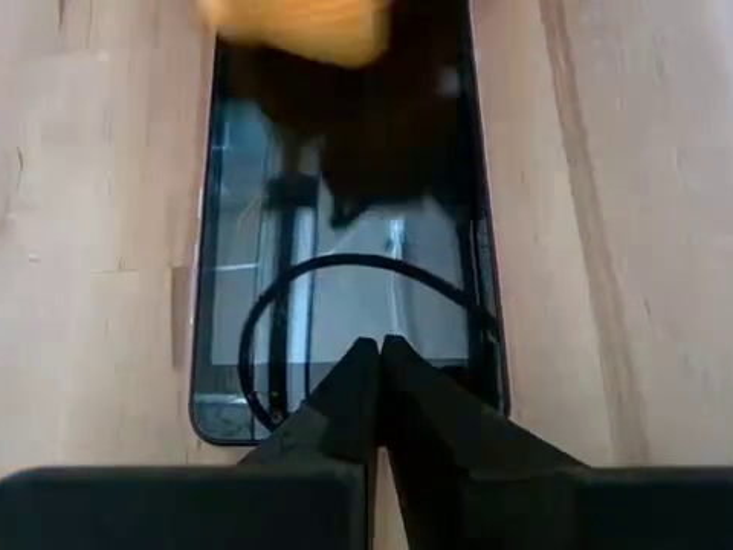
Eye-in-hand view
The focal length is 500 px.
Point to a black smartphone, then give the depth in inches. (342, 199), 5.1 in
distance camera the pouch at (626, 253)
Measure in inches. This photo doesn't show any pouch.
